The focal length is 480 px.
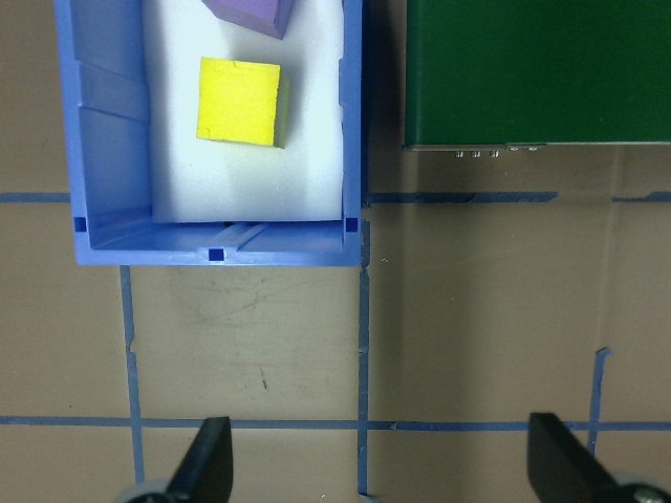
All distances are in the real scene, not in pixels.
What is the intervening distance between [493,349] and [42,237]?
46.8 cm

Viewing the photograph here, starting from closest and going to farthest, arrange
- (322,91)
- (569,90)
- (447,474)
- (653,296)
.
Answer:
(569,90)
(322,91)
(653,296)
(447,474)

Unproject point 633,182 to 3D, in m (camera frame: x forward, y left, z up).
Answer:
(0.457, -0.278, 0.065)

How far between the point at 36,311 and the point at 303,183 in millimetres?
315

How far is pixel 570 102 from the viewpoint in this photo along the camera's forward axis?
1.236 feet

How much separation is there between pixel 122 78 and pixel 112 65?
0.49 inches

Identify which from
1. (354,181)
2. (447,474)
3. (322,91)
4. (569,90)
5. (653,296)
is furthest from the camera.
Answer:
(447,474)

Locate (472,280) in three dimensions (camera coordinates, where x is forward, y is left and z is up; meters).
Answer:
(0.479, -0.131, -0.028)

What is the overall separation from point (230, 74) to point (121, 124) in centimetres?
9.8

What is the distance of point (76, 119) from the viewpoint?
0.33 m

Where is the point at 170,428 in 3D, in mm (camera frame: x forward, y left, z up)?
(521, 182, -189)

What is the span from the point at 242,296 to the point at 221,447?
36.7 cm

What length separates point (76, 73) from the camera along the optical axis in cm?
32.8

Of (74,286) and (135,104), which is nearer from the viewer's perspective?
(135,104)

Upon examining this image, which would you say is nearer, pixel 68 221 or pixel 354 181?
pixel 354 181

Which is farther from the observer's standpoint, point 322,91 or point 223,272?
point 223,272

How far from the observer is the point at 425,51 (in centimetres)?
37.5

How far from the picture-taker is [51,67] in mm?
455

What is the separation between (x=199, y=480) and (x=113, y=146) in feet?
1.07

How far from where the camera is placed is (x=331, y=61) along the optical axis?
414 mm

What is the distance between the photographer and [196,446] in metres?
0.12

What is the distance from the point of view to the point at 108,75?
0.36 metres

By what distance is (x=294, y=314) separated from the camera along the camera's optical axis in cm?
49.2
